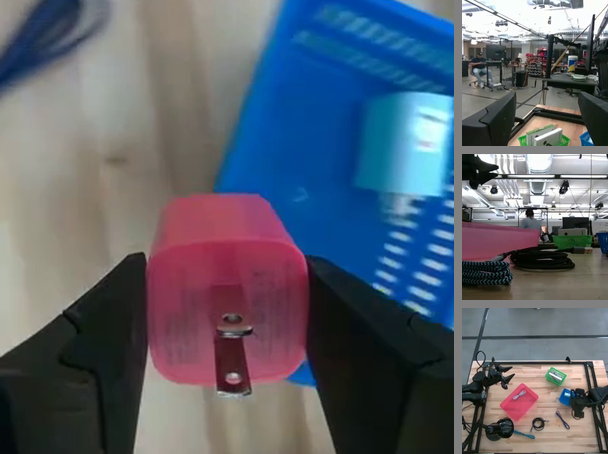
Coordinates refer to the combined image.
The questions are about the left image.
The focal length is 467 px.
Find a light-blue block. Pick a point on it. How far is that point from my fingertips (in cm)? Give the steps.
Where the fingertips would meet: at (232, 281), depth ≈ 10.9 cm
Light-blue block: at (406, 143), depth ≈ 19.4 cm
Forward = object depth - fingertip depth = 19.4 - 10.9 = 8.5 cm
Right of the fingertips ≈ 8.2 cm
Down from the fingertips ≈ -4.3 cm
Distance = √(forward² + right² + down²) = √(8.5² + 8.2² + (-4.3)²) = 12.6 cm
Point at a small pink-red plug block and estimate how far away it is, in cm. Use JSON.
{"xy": [225, 307], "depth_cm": 9.2}
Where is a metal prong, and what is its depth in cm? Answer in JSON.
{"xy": [231, 353], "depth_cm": 8.8}
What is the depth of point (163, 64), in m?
0.222
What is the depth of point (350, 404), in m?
0.081
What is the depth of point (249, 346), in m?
0.096
